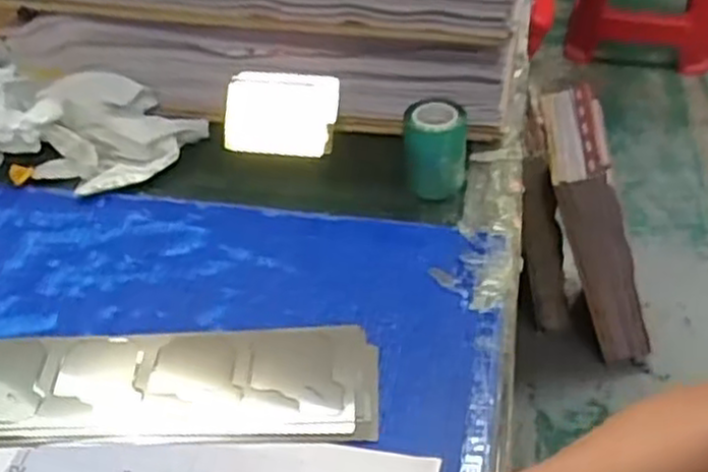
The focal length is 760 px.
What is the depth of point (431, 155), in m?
0.588
